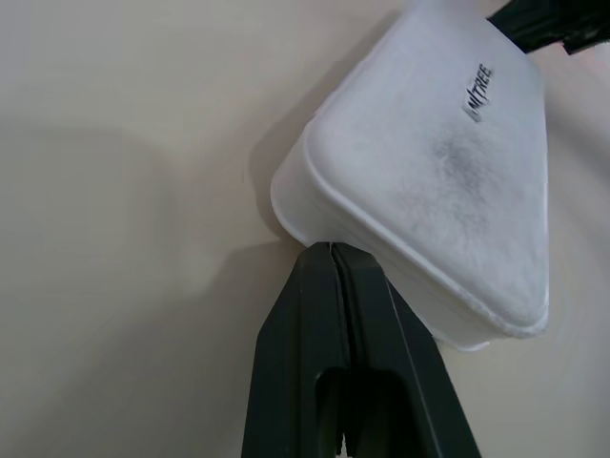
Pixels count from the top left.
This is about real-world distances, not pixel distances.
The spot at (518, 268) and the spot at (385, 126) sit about 5 cm from each other.
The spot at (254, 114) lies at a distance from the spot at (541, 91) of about 14 cm.
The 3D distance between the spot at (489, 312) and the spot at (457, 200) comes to 3 cm.
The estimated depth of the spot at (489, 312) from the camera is 9 cm.
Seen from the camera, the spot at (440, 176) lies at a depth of 10 cm.
